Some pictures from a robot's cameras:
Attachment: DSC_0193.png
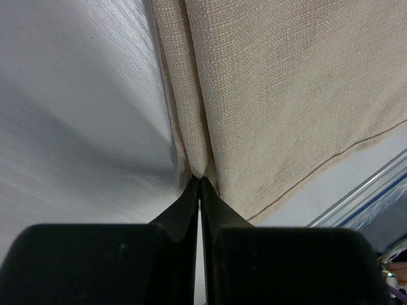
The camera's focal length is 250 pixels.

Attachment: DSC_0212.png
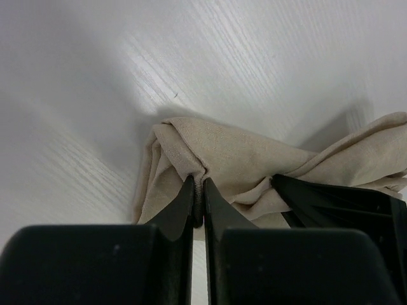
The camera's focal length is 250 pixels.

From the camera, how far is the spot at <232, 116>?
18 cm

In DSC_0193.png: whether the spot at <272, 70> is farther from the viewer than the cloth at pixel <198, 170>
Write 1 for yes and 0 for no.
0

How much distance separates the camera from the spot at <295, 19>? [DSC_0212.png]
17 cm

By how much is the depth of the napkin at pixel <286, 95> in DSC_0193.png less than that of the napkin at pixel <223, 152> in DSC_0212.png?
3 cm

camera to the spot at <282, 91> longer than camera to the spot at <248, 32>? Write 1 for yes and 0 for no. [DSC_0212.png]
1

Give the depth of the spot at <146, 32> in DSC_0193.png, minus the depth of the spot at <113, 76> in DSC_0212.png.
-5 cm

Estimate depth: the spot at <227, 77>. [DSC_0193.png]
10 cm

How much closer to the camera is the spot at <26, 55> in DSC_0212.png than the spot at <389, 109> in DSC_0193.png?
8 cm

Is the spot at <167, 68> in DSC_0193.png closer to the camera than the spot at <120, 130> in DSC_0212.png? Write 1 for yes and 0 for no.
1

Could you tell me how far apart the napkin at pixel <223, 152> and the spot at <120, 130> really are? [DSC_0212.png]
7 cm

